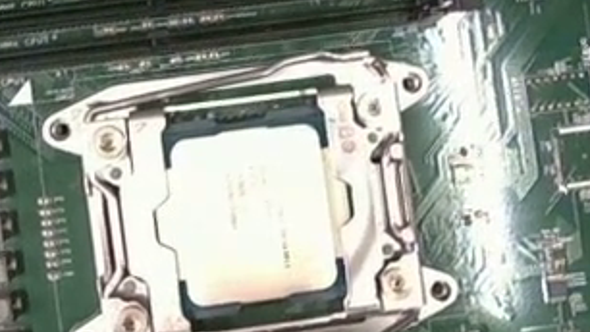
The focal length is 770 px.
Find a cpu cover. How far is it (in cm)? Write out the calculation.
Pixel: (380, 197)
Edge pixels: (91, 235), (411, 189)
Size in pixels = sqrt((411 - 91)**2 + (235 - 189)**2) = 323 px
True size ~ 8.4 cm
Distance = focal length * true size / size in pixels = 770 * 8.4 / 323 = 20.0 cm
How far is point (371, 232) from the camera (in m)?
0.197
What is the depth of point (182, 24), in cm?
20.3
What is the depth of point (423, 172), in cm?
20.5
